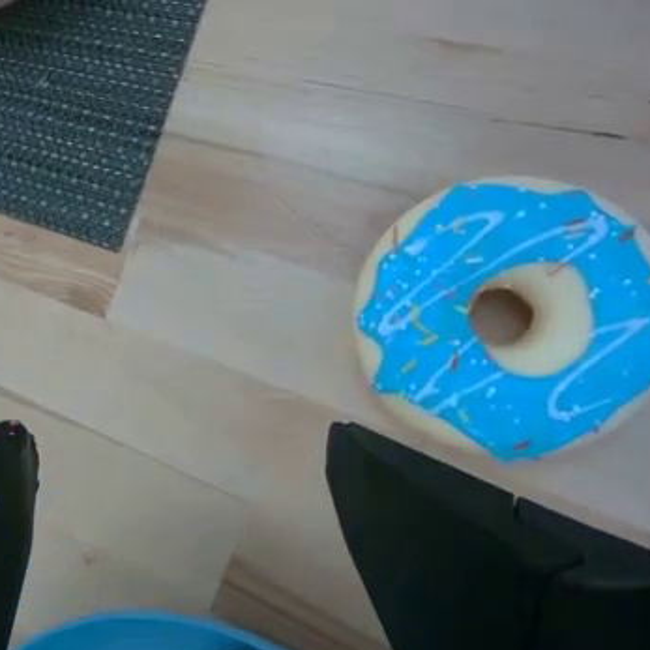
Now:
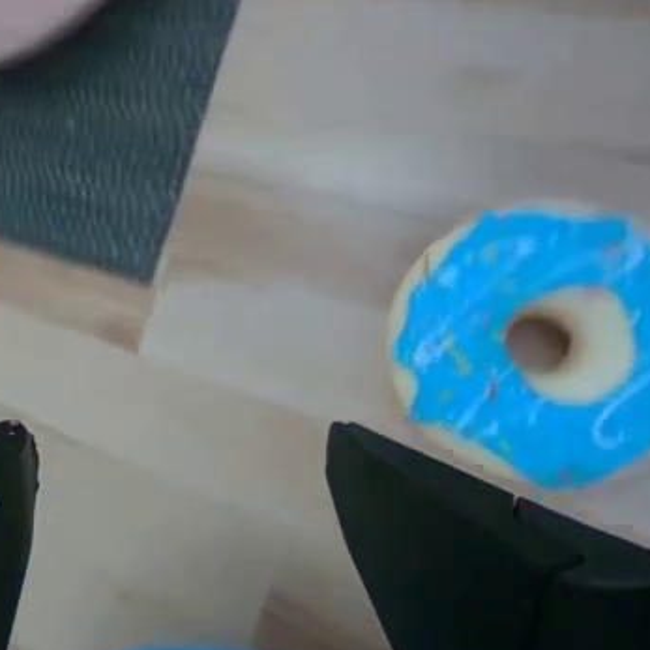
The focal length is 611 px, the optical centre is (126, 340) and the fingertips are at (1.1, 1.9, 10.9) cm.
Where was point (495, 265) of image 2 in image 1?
[463, 237]
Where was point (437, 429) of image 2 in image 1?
[398, 400]
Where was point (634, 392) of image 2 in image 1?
[590, 366]
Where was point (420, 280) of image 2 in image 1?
[389, 250]
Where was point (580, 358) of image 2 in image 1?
[541, 331]
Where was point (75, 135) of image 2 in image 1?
[48, 93]
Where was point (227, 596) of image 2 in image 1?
[190, 564]
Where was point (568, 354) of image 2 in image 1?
[530, 327]
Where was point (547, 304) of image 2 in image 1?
[512, 277]
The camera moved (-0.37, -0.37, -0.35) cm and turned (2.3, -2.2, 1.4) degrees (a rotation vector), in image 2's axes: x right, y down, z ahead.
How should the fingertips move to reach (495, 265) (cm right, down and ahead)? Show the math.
Same point in image 1: (463, 237)
Lens distortion: small
Without the rotation = (463, 237) rotated by (-2.3, 2.2, -1.4) degrees = (490, 251)
Disparity in y = 251 − 265 = -14 px
Pixels from centre = 251 − 340 = -89 px
Depth = (focal length × move down − pixels from centre × move ahead) ÷ disparity = (611 × (-0.37) − (-89) × (-0.35)) ÷ (-14) = (-226.07 − 31.15) ÷ (-14) = -257.22 ÷ (-14) = 18.4 cm
Right of the camera = (x − centre x) × depth ÷ focal length = (495 − 126) × 18.4 ÷ 611 = 11.1 cm
Down from the camera = (y − centre y) × depth ÷ focal length = (265 − 340) × 18.4 ÷ 611 = -2.3 cm
From the fingertips = (right, down, depth) − fingertips = (11.1, -2.3, 18.4) − (1.1, 1.9, 10.9) = (10.0, -4.2, 7.5) cm
Between the fingers? no
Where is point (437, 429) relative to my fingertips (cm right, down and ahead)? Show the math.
Same point in image 1: (398, 400)
Lens distortion: small, but there's too little parallax to triangulate reliably
Depth ≈ 18.0 cm
Right of the camera = (x − centre x) × depth ÷ focal length = (437 − 126) × 18.0 ÷ 611 = 9.2 cm
Down from the camera = (y − centre y) × depth ÷ focal length = (429 − 340) × 18.0 ÷ 611 = 2.6 cm
From the fingertips = (right, down, depth) − fingertips = (9.2, 2.6, 18.0) − (1.1, 1.9, 10.9) = (8.1, 0.7, 7.1) cm
Between the fingers? no
